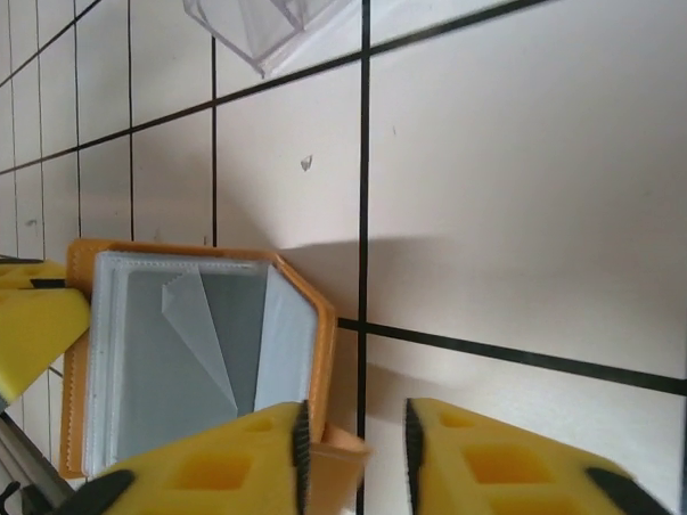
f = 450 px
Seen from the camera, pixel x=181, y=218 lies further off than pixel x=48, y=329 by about 9.4 centimeters.
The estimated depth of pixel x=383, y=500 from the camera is 16.5 centimeters.
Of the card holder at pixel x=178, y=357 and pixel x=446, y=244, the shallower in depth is pixel x=446, y=244.
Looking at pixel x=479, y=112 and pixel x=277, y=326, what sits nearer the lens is pixel x=479, y=112.
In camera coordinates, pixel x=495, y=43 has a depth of 13.0 centimeters.
